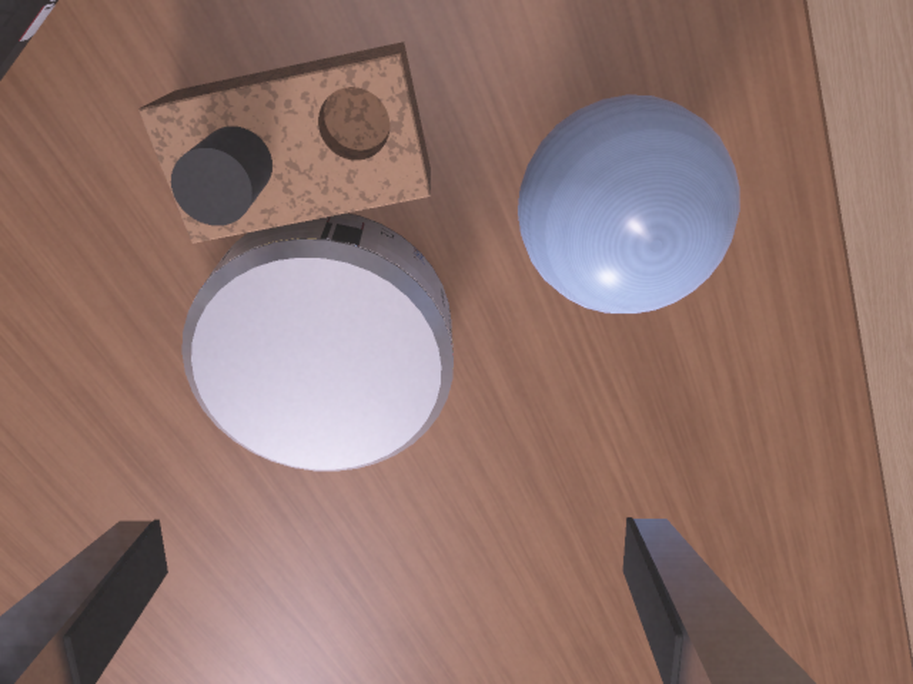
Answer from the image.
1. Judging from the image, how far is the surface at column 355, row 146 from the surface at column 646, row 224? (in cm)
8.5 cm.
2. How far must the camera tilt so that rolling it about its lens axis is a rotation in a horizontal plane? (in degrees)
29 degrees.
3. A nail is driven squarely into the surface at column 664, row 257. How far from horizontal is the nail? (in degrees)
81 degrees.
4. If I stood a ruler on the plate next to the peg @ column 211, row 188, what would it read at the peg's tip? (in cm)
2.5 cm.
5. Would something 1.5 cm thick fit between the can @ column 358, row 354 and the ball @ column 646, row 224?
Yep.
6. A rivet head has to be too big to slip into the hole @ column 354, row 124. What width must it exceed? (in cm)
1.9 cm.
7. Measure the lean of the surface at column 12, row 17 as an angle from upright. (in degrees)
15 degrees.
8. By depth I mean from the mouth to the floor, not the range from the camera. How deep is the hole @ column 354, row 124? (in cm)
1.2 cm.
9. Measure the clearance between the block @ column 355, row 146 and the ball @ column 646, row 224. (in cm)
2.5 cm.
